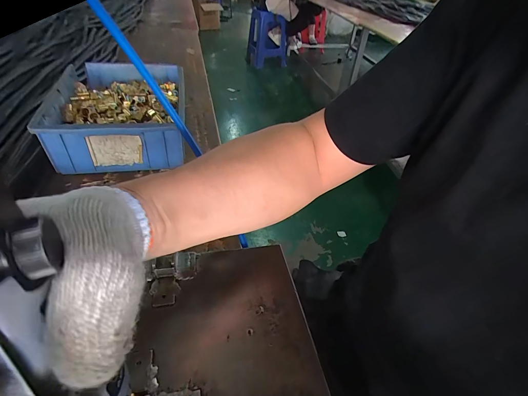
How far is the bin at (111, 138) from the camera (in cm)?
52.1
